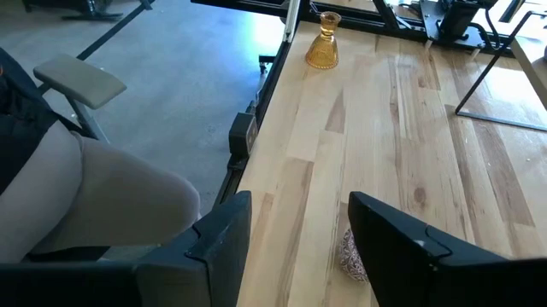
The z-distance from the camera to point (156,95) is 67.0 inches.
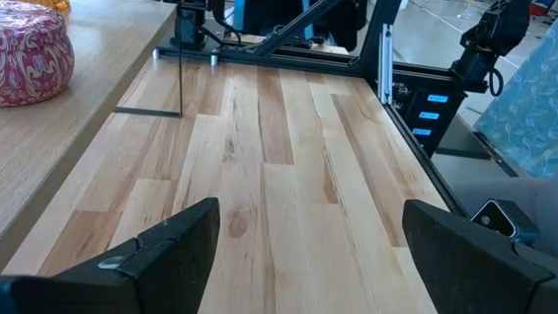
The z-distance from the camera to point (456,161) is 84.8 inches.
